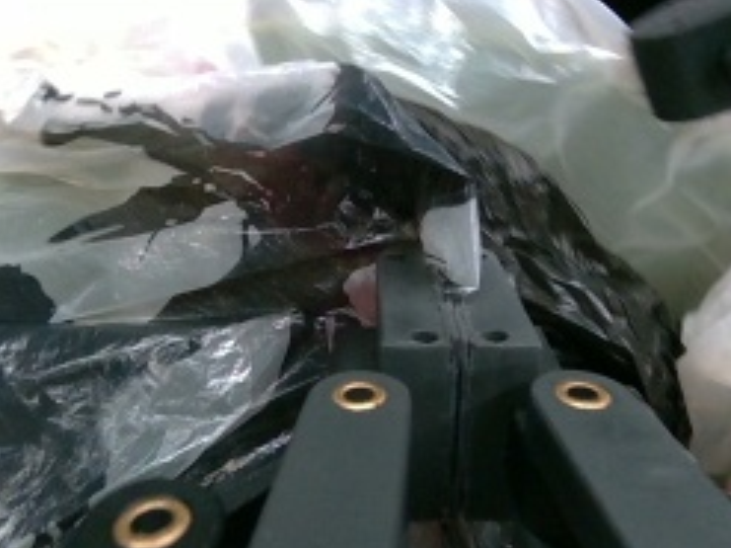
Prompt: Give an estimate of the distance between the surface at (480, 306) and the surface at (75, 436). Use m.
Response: around 0.066 meters

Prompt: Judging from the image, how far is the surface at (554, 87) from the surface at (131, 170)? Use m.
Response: around 0.105 meters

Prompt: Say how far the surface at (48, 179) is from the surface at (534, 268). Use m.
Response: around 0.110 meters

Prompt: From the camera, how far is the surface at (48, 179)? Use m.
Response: around 0.129 meters

